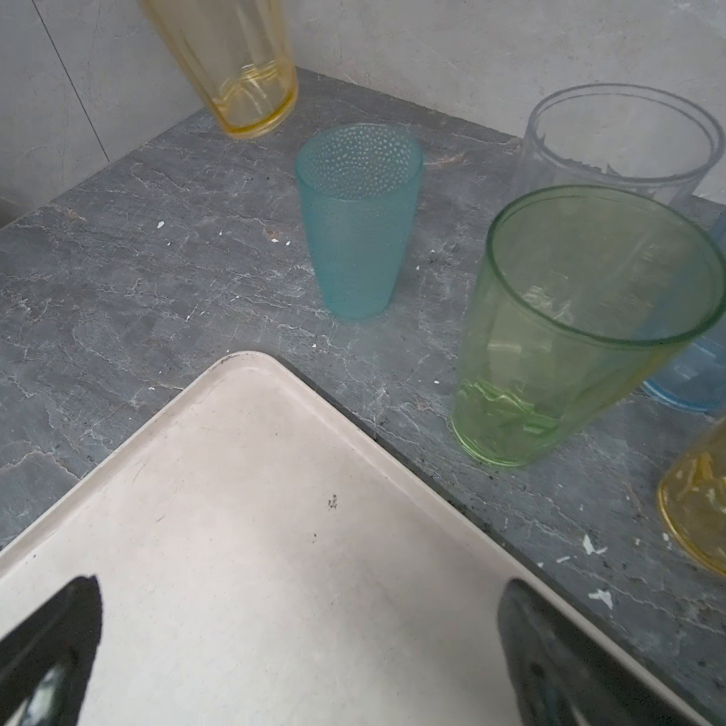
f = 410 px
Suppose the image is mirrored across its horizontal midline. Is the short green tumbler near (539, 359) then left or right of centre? right
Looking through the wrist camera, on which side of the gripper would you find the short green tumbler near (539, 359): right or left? right
